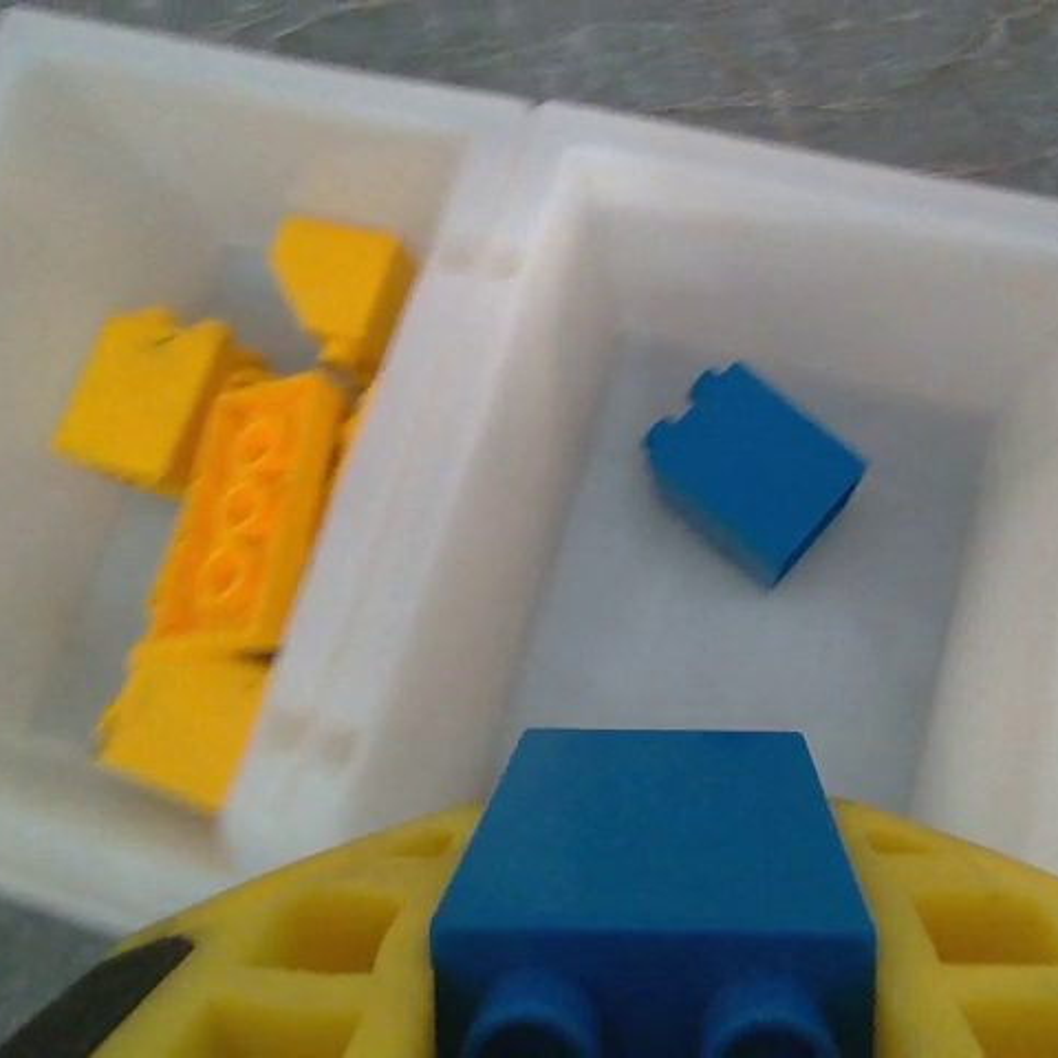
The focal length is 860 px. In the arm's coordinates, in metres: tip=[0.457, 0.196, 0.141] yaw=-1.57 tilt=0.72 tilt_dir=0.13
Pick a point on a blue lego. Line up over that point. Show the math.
Blue lego: pixel (651, 884)
Spot straight below the gripper: (662, 845)
Offset right in the picture: about 0.002 m
Offset up in the picture: about 0.000 m
Picture right, in the arm's axes = (cos(yaw), sin(yaw)) = (cos(-1.57), sin(-1.57)) = (0.001, -1.000)
Picture up, in the arm's axes = (-sin(yaw), cos(yaw)) = (1.000, 0.001)
Move = offset right * picture right + offset up * picture up = 0.002 * (0.001, -1.000) + 0.000 * (1.000, 0.001) = (0.000, -0.002) m
Target = tip + move = (0.457, 0.196) + (0.000, -0.002) = (0.457, 0.194) m
Distance to move = sqrt(0.000^2 + (-0.002)^2) = 0.002 m
Already lined up (within 0.02 m)? 0.002 < 0.02, so yes
